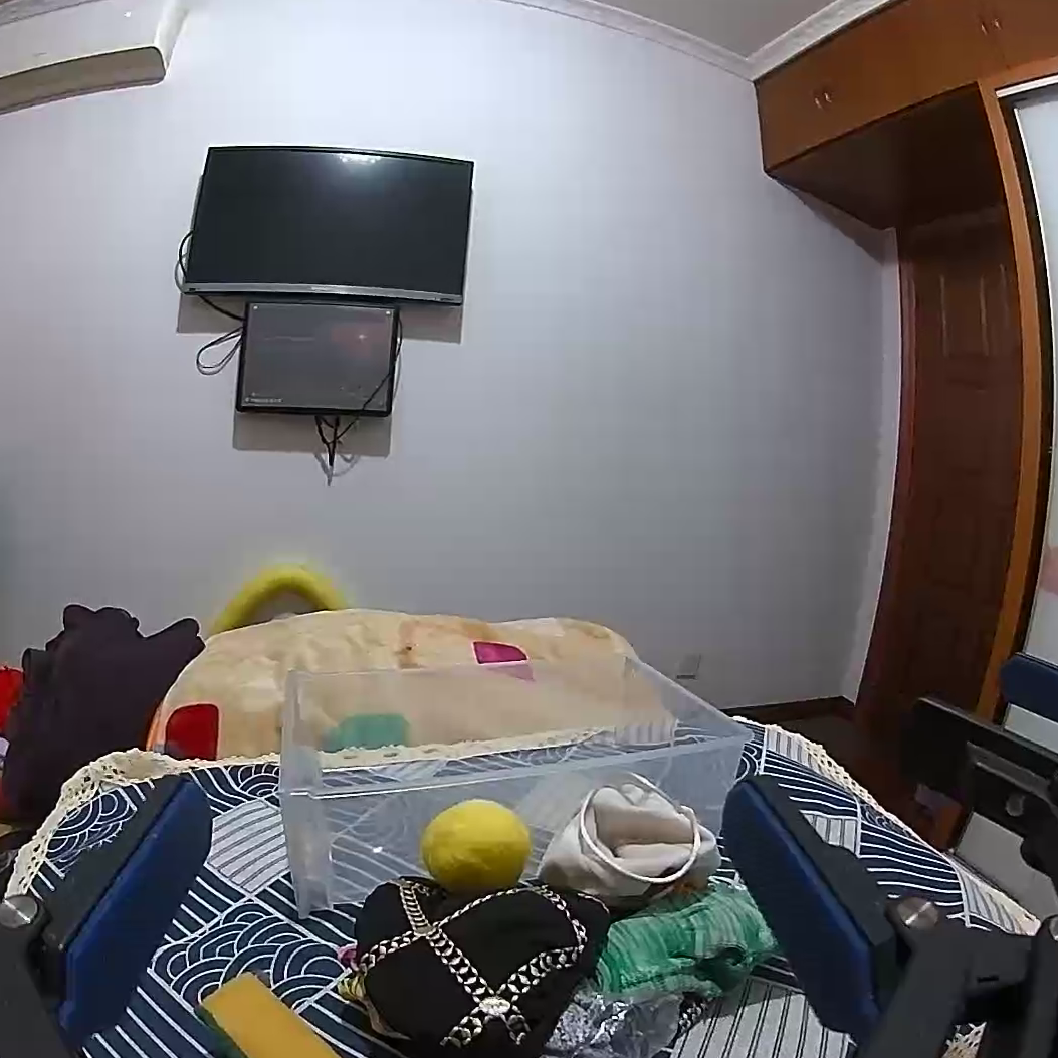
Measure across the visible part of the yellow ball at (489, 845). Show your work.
Real size ≈ 4.8 cm
Edges: (420, 845), (530, 845)
Apparent size = 530 - 420 = 110 px
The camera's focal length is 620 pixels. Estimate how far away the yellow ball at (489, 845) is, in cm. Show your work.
Depth = focal length × real size / apparent size = 620 × 4.8 / 110 = 27.1 cm
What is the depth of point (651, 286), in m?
1.631
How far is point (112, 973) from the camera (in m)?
0.067
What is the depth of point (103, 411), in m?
1.367
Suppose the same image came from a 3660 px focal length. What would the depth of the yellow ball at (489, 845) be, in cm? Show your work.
Depth = focal length × real size / apparent size = 3660 × 4.8 / 110 = 159.7 cm
